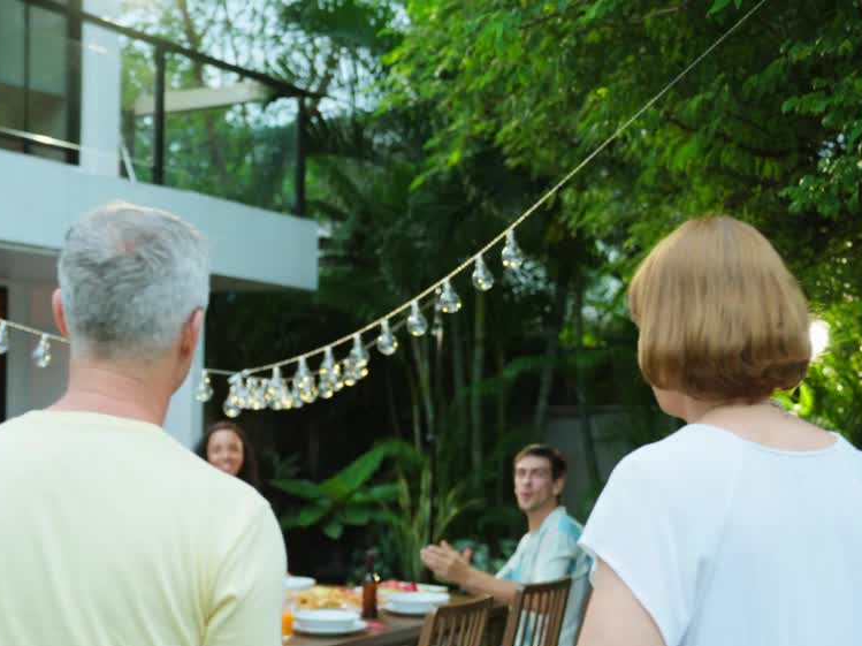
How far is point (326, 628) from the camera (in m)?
4.557
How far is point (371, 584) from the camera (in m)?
5.070
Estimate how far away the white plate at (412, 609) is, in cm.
516.4
